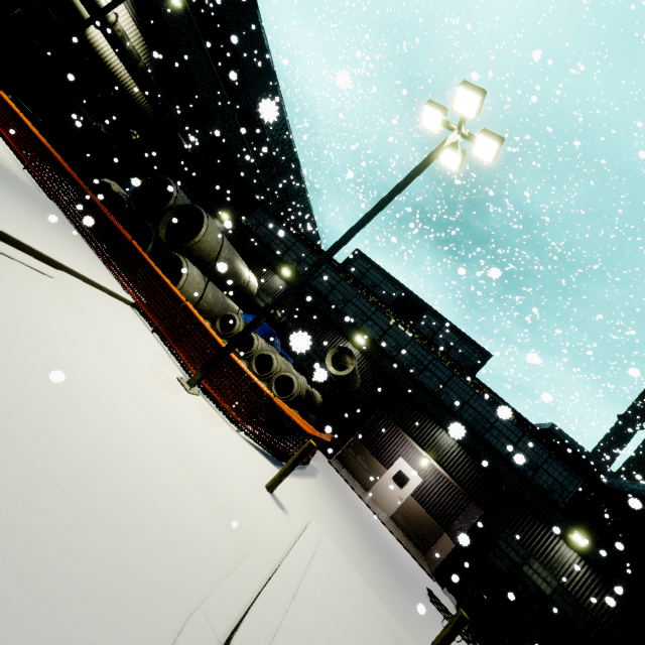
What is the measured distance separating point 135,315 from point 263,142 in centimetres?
2276

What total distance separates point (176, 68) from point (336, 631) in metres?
25.0

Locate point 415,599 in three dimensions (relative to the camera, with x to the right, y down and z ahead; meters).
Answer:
(2.63, 7.81, 9.10)

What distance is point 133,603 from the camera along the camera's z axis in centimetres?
276

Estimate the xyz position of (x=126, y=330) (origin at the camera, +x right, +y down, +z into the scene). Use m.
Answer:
(-4.50, 0.17, 7.40)

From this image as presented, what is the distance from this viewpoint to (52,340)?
4.89 metres

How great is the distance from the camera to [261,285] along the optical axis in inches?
746

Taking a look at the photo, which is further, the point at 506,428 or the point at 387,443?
the point at 387,443

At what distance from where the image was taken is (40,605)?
2.25m

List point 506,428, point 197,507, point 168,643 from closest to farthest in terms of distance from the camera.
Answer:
point 168,643 → point 197,507 → point 506,428

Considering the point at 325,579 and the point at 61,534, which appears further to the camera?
the point at 325,579

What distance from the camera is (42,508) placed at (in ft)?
9.14

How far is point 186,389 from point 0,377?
4.02 metres

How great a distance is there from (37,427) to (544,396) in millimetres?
4925

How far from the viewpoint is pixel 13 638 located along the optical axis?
79.1 inches

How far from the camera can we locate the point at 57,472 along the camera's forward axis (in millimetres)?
3186

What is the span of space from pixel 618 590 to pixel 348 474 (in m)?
10.1

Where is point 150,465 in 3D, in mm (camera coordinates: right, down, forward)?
(-2362, 1960, 4434)

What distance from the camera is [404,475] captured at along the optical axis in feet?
54.2

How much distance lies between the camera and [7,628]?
202cm

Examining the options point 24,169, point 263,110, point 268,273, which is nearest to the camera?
point 263,110

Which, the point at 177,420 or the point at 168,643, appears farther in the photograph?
the point at 177,420

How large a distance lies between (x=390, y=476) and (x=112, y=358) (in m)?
14.9
